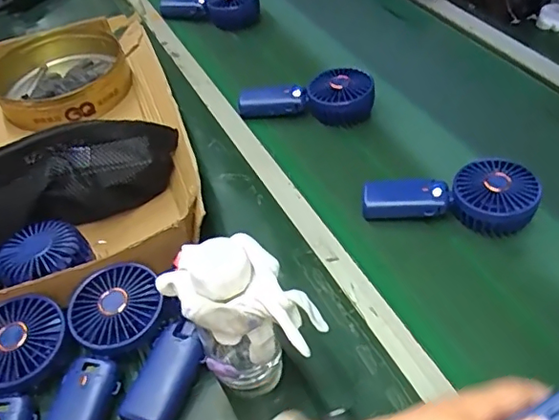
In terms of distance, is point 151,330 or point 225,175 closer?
point 151,330

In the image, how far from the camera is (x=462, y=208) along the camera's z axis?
1.834ft

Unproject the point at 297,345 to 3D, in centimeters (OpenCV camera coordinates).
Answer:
(1.2, 9.1, 35.1)

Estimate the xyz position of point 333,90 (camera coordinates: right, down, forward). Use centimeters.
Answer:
(7.3, -15.7, 72.0)

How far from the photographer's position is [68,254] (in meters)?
0.54

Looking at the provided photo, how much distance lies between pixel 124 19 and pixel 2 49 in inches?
8.91

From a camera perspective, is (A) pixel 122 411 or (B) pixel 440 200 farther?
(B) pixel 440 200

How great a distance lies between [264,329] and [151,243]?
177 millimetres

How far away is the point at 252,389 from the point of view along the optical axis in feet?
1.48

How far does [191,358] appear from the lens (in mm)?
455

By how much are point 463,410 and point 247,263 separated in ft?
0.55

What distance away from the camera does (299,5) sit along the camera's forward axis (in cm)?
111.3

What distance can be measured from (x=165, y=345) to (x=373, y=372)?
0.18 metres

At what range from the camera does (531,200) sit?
21.42 inches

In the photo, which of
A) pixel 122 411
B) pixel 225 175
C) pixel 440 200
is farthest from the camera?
pixel 225 175

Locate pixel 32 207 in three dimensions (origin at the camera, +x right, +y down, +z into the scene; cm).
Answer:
(-26.6, -0.2, 58.2)

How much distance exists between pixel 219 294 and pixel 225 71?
2.362 feet

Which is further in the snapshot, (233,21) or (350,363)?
(233,21)

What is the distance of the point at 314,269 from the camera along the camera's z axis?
0.54 m

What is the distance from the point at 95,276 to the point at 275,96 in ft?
1.16

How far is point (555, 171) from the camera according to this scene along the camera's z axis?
91.6cm

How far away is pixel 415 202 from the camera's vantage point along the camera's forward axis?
571 millimetres

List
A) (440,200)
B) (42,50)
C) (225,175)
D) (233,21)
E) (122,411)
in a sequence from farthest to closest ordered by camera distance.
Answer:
(233,21) → (42,50) → (225,175) → (440,200) → (122,411)
